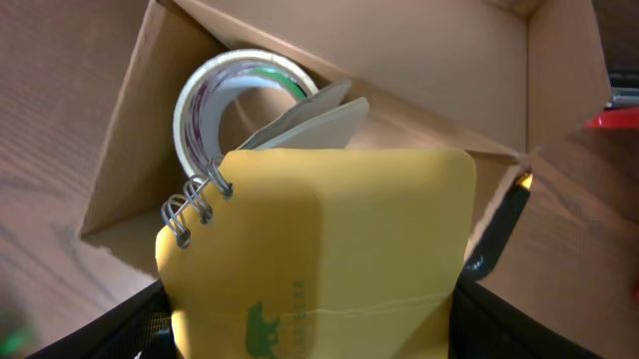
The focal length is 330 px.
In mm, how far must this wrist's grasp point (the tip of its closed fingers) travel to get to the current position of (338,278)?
16

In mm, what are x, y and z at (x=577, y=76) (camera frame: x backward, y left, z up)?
(-145, -118, 46)

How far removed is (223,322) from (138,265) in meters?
0.12

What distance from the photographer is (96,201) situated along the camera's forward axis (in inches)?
6.89

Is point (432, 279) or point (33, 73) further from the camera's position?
point (33, 73)

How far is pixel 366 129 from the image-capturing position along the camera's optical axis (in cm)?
25.2

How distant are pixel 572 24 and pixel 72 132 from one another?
354mm

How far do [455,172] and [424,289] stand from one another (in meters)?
0.03

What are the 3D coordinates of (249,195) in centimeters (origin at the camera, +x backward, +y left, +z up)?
(-7.6, 1.6, -0.4)

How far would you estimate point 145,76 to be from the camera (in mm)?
166

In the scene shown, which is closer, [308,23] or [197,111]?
[308,23]

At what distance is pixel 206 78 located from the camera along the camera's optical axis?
181mm

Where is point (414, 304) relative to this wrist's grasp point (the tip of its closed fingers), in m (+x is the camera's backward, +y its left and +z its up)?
(0.008, -0.027, 0.001)

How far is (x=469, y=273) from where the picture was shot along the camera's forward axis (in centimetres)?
24.5

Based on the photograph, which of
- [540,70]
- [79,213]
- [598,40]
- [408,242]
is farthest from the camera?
[79,213]

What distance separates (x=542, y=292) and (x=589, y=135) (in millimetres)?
130

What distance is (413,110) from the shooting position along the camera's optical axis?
162 mm

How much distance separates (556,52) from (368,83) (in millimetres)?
102

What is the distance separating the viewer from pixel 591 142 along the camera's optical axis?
0.796 feet

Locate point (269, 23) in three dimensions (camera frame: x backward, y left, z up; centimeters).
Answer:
(-15.7, 2.3, 7.5)

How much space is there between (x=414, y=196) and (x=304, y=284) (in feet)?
0.12

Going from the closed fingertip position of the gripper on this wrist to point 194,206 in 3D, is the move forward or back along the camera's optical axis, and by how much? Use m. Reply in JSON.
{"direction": "back", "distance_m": 0.018}

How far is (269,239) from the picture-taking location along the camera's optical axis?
0.08 meters

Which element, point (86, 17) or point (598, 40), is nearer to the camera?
point (598, 40)

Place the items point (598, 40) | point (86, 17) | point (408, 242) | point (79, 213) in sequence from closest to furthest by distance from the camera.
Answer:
point (408, 242) < point (598, 40) < point (86, 17) < point (79, 213)

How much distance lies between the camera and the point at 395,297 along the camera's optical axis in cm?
8.6

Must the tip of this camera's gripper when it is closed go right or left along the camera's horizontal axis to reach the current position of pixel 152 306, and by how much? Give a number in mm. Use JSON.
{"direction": "left", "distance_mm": 41}
